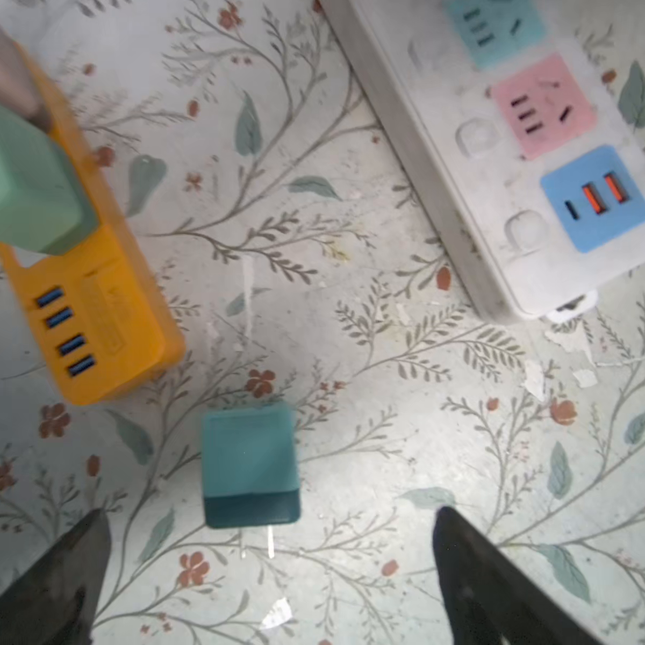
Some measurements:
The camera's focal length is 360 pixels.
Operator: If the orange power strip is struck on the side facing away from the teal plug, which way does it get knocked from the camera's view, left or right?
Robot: Right
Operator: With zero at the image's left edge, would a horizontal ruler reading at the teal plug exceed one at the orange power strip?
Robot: Yes
